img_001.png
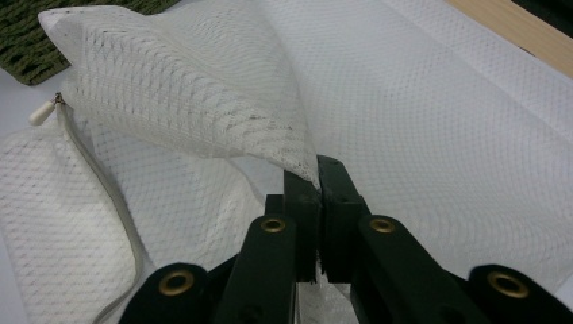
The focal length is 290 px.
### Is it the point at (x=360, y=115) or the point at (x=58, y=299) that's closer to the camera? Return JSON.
{"value": "point at (x=58, y=299)"}

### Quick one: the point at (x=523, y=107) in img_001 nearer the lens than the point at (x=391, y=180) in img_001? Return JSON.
{"value": false}

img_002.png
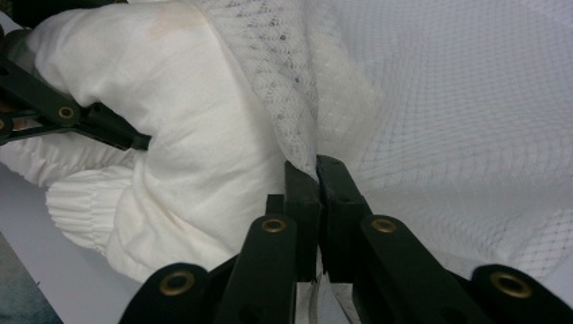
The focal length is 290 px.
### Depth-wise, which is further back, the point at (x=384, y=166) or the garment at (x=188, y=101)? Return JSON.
{"value": "point at (x=384, y=166)"}

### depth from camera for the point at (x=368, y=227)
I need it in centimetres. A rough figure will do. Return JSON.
{"value_cm": 7}

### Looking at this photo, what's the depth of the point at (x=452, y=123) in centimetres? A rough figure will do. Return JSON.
{"value_cm": 24}

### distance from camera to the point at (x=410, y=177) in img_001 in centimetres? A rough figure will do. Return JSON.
{"value_cm": 23}

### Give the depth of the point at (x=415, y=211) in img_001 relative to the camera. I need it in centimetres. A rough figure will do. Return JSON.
{"value_cm": 22}

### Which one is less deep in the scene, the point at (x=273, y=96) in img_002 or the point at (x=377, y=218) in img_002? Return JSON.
{"value": "point at (x=377, y=218) in img_002"}

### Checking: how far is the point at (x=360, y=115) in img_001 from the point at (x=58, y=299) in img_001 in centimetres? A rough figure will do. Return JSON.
{"value_cm": 26}

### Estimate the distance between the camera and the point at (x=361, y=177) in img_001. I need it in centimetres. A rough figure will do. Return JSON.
{"value_cm": 23}

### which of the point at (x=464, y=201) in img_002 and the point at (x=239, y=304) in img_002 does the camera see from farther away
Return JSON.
{"value": "point at (x=464, y=201) in img_002"}

